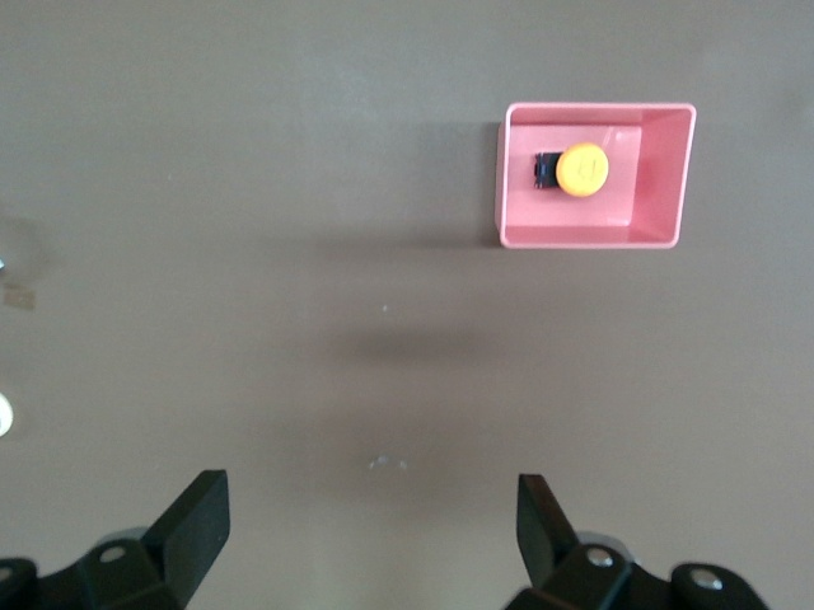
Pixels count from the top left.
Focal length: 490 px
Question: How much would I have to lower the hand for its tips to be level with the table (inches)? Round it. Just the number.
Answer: 13

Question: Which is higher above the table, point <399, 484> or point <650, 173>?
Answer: point <650, 173>

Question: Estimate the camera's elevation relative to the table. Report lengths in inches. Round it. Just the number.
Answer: 18

